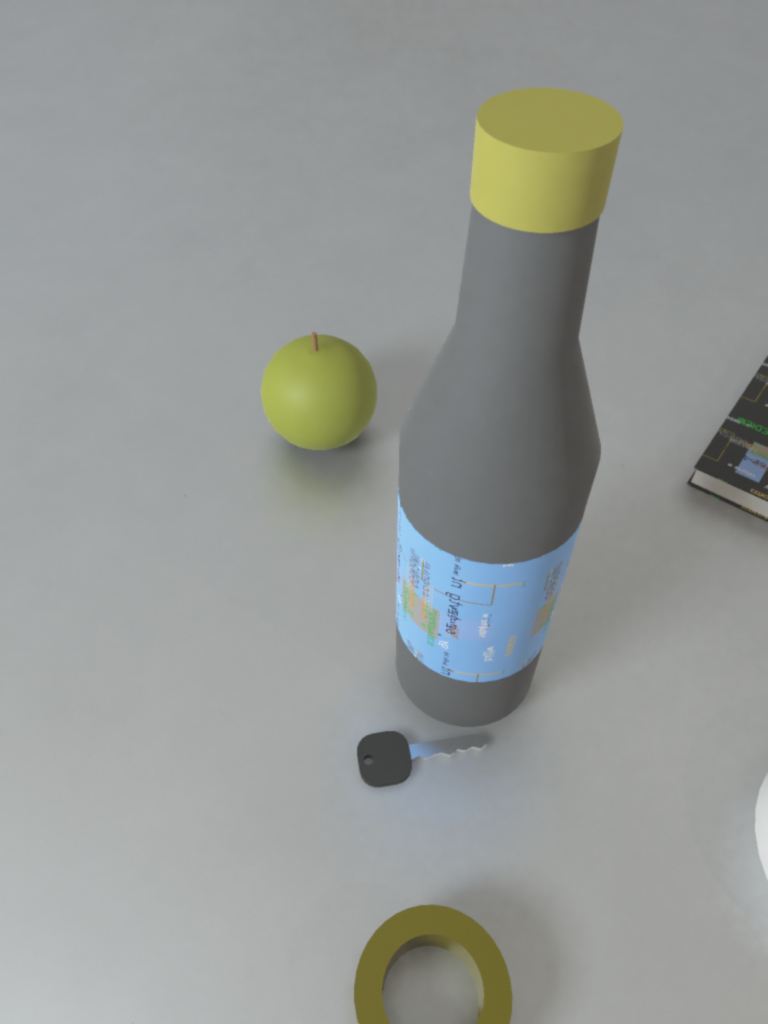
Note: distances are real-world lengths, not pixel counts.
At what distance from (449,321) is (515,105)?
330 millimetres

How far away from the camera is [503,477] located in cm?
20.7

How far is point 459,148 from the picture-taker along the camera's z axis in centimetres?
63.9

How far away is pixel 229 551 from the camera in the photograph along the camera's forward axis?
1.236 ft

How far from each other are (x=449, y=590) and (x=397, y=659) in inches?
3.42

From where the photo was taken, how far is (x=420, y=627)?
0.276 metres

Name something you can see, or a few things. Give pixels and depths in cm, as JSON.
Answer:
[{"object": "bottle", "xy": [504, 414], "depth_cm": 19.8}]

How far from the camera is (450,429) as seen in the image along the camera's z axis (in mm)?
207

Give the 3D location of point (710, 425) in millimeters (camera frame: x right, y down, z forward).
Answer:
(182, -48, 431)

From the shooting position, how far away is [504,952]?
0.267m

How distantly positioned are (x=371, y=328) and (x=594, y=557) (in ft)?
0.687

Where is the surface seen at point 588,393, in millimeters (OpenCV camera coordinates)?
(56, -32, 211)

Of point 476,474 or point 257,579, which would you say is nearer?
point 476,474

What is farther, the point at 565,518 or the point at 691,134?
the point at 691,134

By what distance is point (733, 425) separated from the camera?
0.412 metres

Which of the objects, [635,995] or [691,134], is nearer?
[635,995]

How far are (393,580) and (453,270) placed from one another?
0.848 ft

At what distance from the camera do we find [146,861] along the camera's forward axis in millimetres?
286
